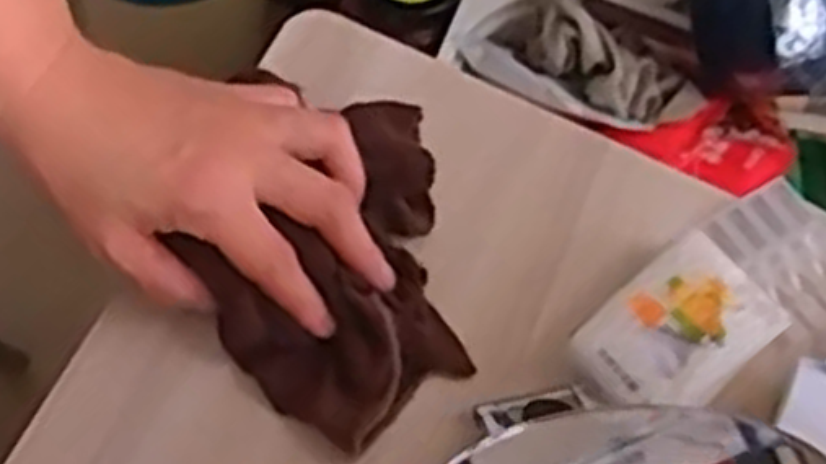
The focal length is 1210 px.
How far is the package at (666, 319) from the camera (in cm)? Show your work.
Edges: (607, 399), (741, 269)
Physical span ≈ 7.6 cm
Span in the image = sqrt((741 - 607)^2 + (399 - 269)^2) = 187 px
Depth = focal length * physical span / span in the image = 1210 * 7.6 / 187 = 49.2 cm
